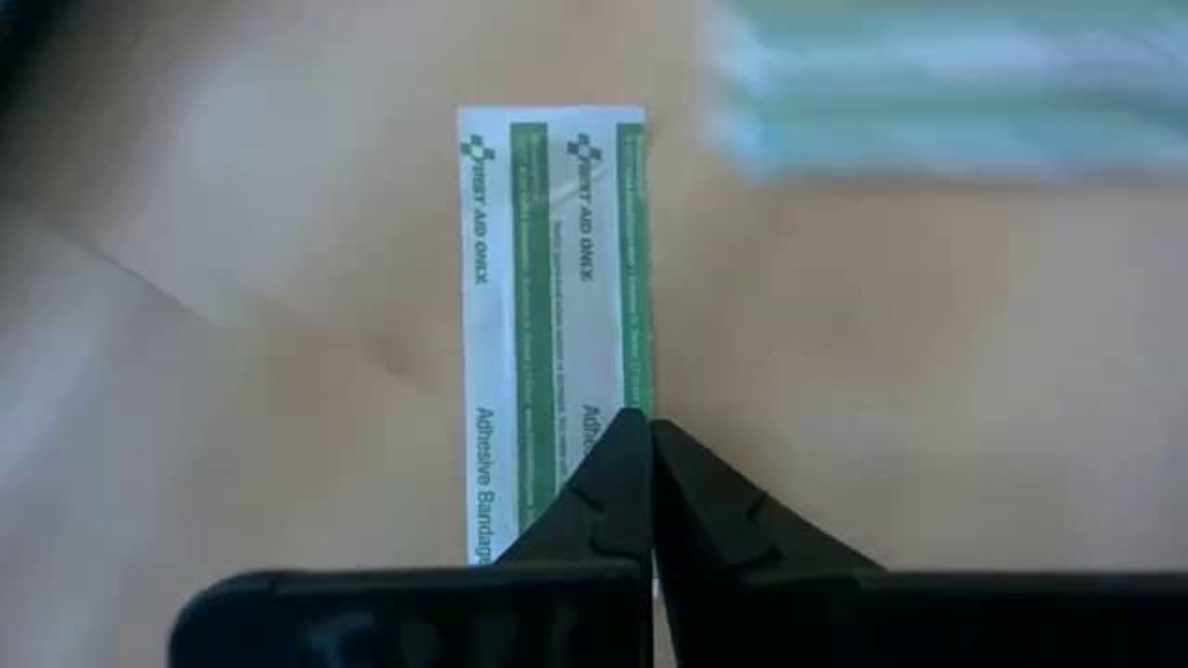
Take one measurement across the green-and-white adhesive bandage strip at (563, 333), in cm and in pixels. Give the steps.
Real size ≈ 3.3 cm
Endpoints: (465, 336), (650, 331)
Size in pixels = sqrt((650 - 465)^2 + (336 - 331)^2) = 185 px
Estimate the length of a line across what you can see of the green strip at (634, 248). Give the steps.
Real size ≈ 5.1 cm
Endpoints: (631, 124), (638, 406)
Size in pixels = sqrt((638 - 631)^2 + (406 - 124)^2) = 282 px
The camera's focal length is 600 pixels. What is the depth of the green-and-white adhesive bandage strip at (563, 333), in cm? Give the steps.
Distance from the camera = focal length * real size / size in pixels = 600 * 3.3 / 185 = 10.7 cm
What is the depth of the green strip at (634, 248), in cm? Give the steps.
Distance from the camera = focal length * real size / size in pixels = 600 * 5.1 / 282 = 10.9 cm
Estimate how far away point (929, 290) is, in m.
0.105
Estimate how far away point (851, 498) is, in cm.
10.4
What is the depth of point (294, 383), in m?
0.111
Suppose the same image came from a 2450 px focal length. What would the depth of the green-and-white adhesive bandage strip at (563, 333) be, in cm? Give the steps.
Distance from the camera = focal length * real size / size in pixels = 2450 * 3.3 / 185 = 43.7 cm
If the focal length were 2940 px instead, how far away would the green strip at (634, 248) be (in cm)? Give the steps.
Distance from the camera = focal length * real size / size in pixels = 2940 * 5.1 / 282 = 53.2 cm
